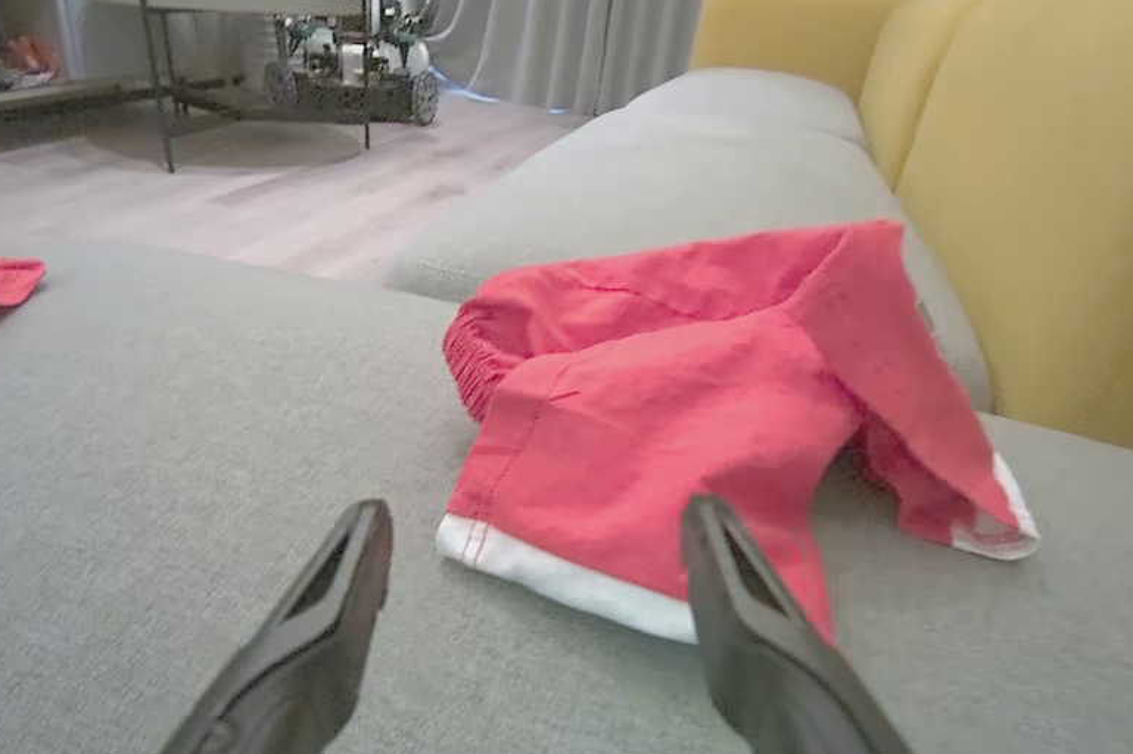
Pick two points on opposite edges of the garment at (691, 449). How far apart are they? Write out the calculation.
Actual size ≈ 19.3 cm
Endpoints: (458, 484), (970, 408)
Size in the image = √((970 − 458)² + (484 − 408)²) = 518 px
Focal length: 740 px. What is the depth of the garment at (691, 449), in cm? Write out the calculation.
Distance = focal length × actual size / size in the image = 740 × 19.3 / 518 = 27.6 cm
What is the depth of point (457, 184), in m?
2.170
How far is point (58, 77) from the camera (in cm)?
216.1
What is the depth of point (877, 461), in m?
0.296
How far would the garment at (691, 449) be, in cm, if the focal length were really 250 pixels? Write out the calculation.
Distance = focal length × actual size / size in the image = 250 × 19.3 / 518 = 9.3 cm
